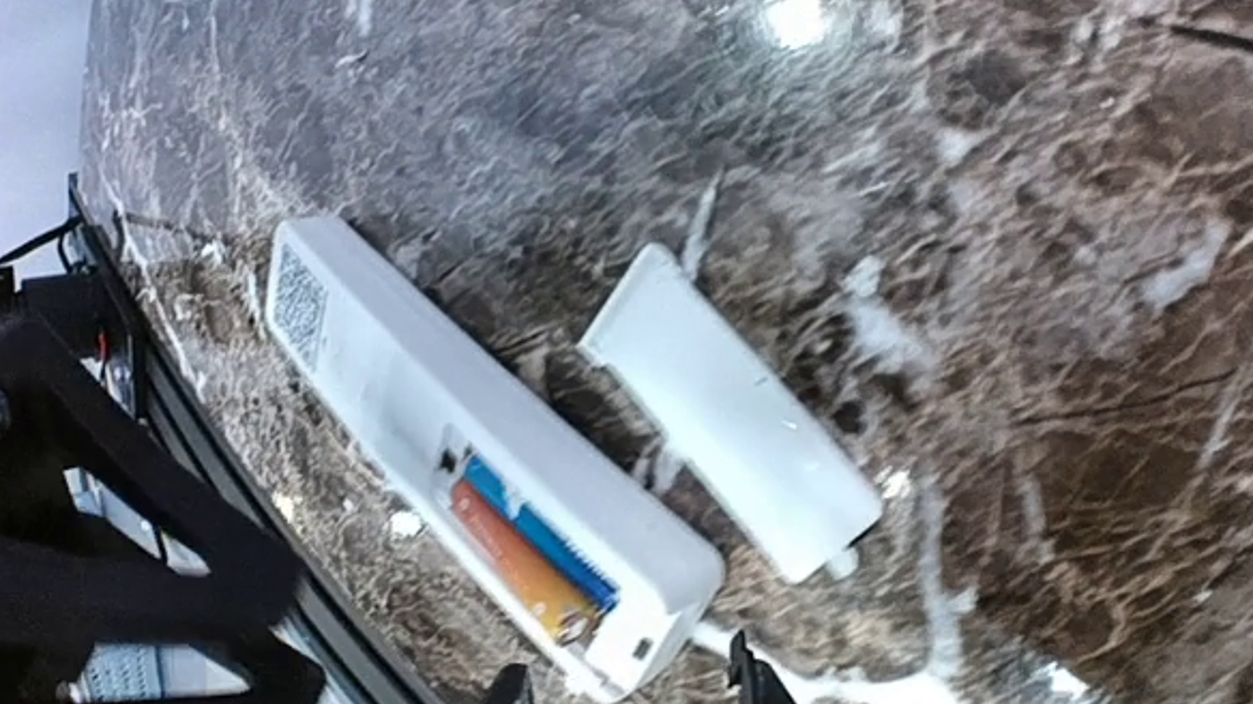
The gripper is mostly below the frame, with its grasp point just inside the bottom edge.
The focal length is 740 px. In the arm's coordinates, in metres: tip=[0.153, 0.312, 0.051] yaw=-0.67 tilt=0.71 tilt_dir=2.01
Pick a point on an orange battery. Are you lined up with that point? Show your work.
Orange battery: pixel (554, 599)
Where the gripper would land if lowered straight down: (777, 579)
Offset right in the picture ≈ -0.035 m
Offset up in the picture ≈ -0.006 m
Picture right, in the arm's axes = (cos(yaw), sin(yaw)) = (cos(-0.67), sin(-0.67)) = (0.784, -0.621)
Picture up, in the arm's axes = (-sin(yaw), cos(yaw)) = (0.621, 0.784)
Move = offset right · picture right + offset up · picture up = -0.035 · (0.784, -0.621) + (-0.006) · (0.621, 0.784) = (-0.031, 0.017) m
Target = tip + move = (0.153, 0.312) + (-0.031, 0.017) = (0.122, 0.329) m
Length of the move = √((-0.031)² + 0.017²) = 0.035 m
Lined up (within 0.02 m)? 0.035 ≥ 0.02, so no
